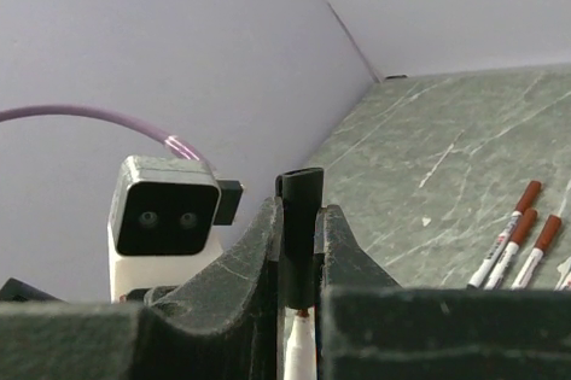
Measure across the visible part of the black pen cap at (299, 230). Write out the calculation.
Actual size ≈ 3.9 cm
Opposite edges: (299, 170), (299, 309)
Size in the image = 309 − 170 = 139 px
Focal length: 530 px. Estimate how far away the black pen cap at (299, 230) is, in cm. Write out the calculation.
Distance = focal length × actual size ÷ size in the image = 530 × 3.9 ÷ 139 = 14.9 cm
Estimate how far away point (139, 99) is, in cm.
74.3
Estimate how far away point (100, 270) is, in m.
0.721
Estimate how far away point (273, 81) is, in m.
0.872
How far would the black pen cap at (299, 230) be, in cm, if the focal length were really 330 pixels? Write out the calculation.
Distance = focal length × actual size ÷ size in the image = 330 × 3.9 ÷ 139 = 9.3 cm
